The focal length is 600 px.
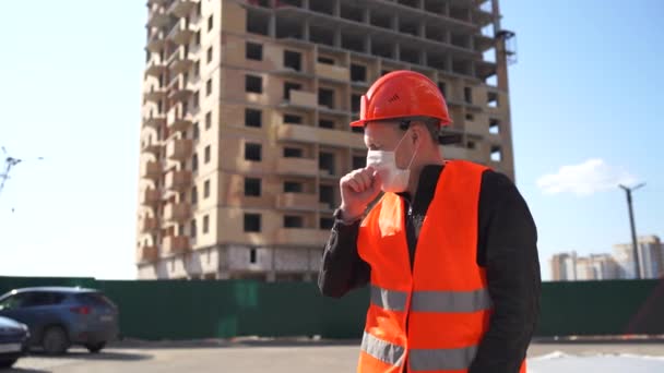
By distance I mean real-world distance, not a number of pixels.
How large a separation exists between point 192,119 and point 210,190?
279 inches

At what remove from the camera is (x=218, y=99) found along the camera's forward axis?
128ft

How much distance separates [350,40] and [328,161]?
34.2ft

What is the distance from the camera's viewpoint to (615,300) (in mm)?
22234

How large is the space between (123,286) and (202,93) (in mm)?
24062

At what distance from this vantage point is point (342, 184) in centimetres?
222

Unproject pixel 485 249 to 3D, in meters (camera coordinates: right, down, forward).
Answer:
(0.48, 0.20, 1.88)

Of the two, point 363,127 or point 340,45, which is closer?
point 363,127

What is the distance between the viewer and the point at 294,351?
53.8 feet

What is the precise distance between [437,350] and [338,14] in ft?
146

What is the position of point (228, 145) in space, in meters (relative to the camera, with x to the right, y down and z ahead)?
(-6.66, -2.64, 38.75)

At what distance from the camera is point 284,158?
3897cm

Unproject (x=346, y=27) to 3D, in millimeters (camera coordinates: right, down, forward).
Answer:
(1096, -11809, 44656)

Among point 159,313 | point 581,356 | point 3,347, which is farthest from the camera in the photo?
point 159,313

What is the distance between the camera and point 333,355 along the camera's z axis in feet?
50.1

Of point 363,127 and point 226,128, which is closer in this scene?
point 363,127

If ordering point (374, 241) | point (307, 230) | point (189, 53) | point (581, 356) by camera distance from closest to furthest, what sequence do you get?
1. point (374, 241)
2. point (581, 356)
3. point (307, 230)
4. point (189, 53)

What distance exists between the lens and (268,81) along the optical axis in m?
40.8

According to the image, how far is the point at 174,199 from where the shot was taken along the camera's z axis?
47.4 meters

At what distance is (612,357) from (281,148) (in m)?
34.8

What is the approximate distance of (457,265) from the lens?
1.87 meters

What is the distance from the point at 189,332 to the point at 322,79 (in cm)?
2504

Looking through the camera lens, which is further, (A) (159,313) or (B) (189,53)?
(B) (189,53)
